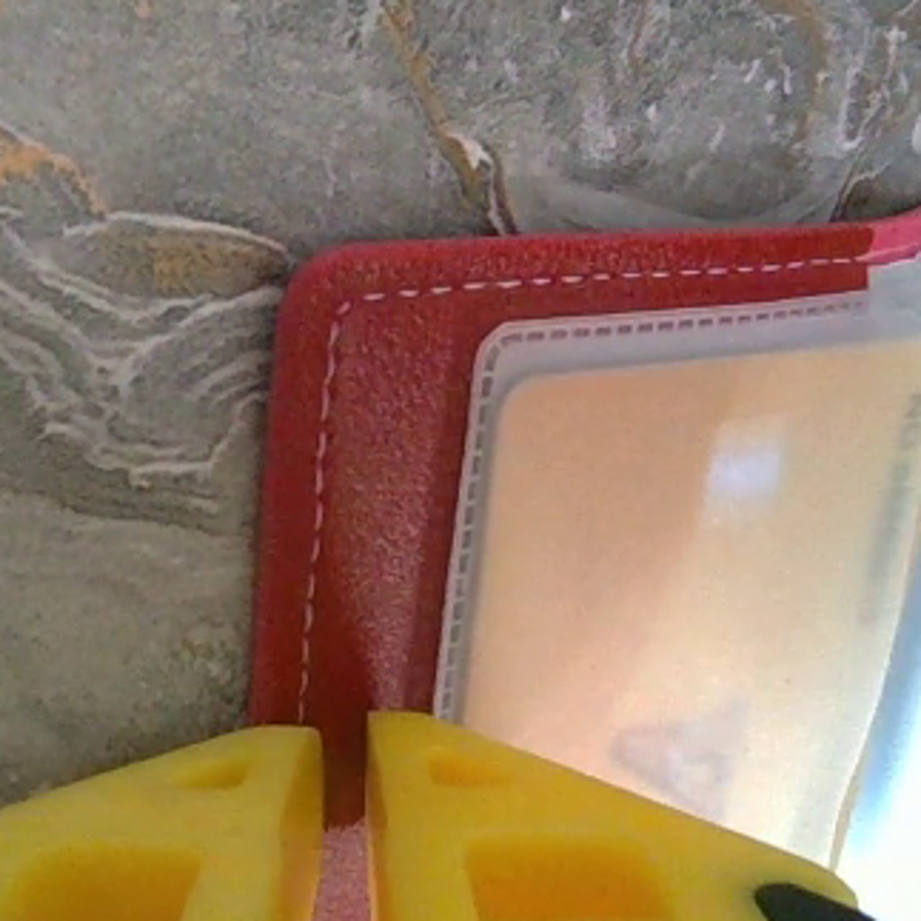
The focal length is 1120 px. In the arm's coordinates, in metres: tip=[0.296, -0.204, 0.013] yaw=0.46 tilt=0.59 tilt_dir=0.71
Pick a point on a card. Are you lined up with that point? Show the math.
Card: at (697, 583)
Where the gripper would land: (311, 758)
Offset right in the image ~ 0.037 m
Offset up in the image ~ 0.011 m
Image right, in the arm's axes = (cos(yaw), sin(yaw)) = (cos(0.46), sin(0.46)) = (0.896, 0.444)
Image up, in the arm's axes = (-sin(yaw), cos(yaw)) = (-0.444, 0.896)
Move = offset right * image right + offset up * image up = 0.037 * (0.896, 0.444) + 0.011 * (-0.444, 0.896) = (0.028, 0.026) m
Target = tip + move = (0.296, -0.204) + (0.028, 0.026) = (0.324, -0.178) m
Distance to move = sqrt(0.028**2 + 0.026**2) = 0.038 m
Lined up (within 0.02 m)? 0.038 >= 0.02, so no
